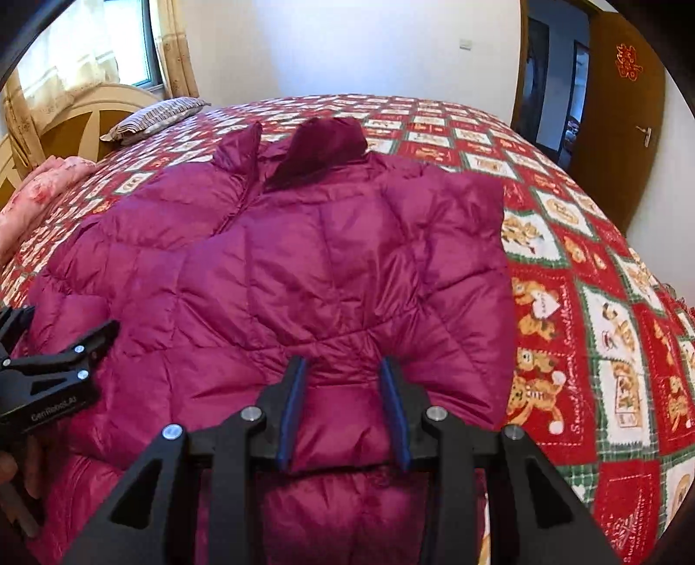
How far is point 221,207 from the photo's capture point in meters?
0.23

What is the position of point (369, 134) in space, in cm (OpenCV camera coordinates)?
(5.3, -29.1, 41.3)

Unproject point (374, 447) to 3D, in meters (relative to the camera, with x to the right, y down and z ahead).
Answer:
(0.013, 0.056, 0.087)

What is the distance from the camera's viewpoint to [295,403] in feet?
0.28

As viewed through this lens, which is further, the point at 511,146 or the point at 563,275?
the point at 511,146

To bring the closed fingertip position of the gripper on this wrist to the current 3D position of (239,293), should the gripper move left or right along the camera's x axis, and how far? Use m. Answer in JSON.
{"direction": "left", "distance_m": 0.053}

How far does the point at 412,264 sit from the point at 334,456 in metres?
0.10

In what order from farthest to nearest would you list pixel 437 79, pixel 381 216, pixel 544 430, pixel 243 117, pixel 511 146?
pixel 437 79 > pixel 243 117 > pixel 511 146 > pixel 381 216 > pixel 544 430

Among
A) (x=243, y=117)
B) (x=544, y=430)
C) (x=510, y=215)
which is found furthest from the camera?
(x=243, y=117)

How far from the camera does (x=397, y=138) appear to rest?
1.284 ft

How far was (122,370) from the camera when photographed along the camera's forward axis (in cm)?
10.3

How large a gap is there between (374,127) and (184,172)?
0.38 m

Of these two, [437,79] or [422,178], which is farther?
[437,79]

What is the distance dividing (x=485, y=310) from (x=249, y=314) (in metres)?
0.11

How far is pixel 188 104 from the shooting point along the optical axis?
42.79 inches

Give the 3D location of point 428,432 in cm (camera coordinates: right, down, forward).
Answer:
(2.7, 4.1, 7.0)

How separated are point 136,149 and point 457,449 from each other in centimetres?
127.4

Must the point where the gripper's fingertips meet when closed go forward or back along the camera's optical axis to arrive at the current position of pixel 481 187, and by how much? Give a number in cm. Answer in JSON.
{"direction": "forward", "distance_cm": 2.8}

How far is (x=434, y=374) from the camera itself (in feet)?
0.34

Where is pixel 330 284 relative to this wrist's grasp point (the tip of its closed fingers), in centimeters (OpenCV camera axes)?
(-0.6, -4.2, 0.5)

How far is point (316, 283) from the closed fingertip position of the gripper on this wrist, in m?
0.04

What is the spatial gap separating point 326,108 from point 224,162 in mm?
549

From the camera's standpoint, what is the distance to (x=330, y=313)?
129mm

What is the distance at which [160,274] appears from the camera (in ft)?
0.48

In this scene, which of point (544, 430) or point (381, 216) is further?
point (381, 216)

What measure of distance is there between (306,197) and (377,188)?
0.194ft

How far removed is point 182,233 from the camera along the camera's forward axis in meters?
0.19
